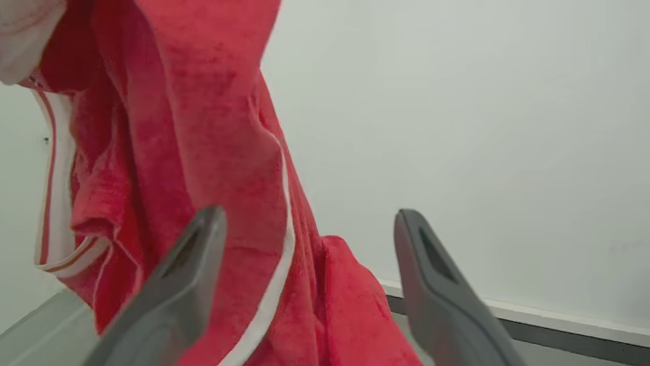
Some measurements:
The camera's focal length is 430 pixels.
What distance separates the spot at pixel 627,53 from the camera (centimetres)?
Approximately 51.4 cm.
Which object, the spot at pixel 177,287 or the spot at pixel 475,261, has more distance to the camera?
The spot at pixel 475,261 is the farther one.
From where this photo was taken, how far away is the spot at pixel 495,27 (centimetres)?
It's about 56.2 cm away.
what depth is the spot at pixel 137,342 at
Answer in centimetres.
The spot at pixel 137,342 sits about 7.1 cm away.
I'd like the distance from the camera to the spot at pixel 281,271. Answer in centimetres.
It's 18.3 cm away.
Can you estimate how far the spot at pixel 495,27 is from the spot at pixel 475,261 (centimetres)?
It's about 37.1 cm.
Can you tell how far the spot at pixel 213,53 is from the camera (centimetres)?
The depth is 11.3 cm.
